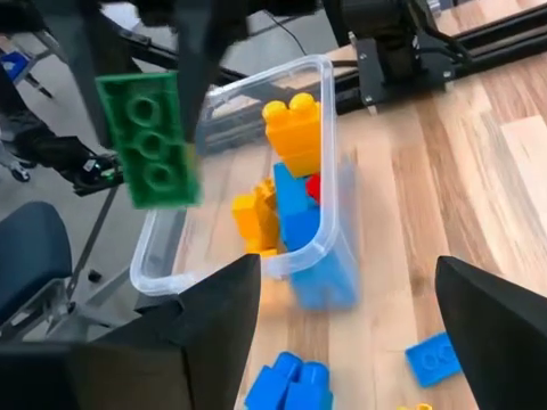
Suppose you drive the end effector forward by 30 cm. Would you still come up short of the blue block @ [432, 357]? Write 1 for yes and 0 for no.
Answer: 0
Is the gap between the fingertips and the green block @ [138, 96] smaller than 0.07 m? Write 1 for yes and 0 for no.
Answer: 0
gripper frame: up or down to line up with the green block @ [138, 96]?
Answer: It's up in the gripper's frame.
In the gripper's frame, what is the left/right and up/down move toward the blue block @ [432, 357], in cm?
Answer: It's 9.0 cm right and 17.6 cm down.
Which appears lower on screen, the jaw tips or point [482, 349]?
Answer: Point [482, 349] is lower in the image.
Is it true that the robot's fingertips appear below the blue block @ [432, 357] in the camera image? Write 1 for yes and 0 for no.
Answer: 0.
